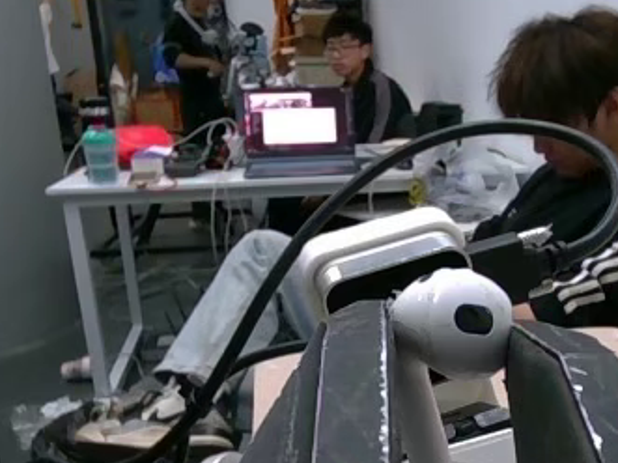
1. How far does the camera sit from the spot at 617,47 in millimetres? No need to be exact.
I'd say 1030 millimeters.
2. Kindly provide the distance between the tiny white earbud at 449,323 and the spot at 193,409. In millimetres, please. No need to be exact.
The distance is about 212 millimeters.
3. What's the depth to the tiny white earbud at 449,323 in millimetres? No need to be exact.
That's 99 millimeters.
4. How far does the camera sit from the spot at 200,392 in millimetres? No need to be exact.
Approximately 297 millimeters.
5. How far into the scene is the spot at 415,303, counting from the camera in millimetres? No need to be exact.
Around 103 millimeters.
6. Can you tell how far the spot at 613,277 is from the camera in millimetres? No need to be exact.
Close to 1029 millimeters.
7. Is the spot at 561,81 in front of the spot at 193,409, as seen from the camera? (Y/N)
N
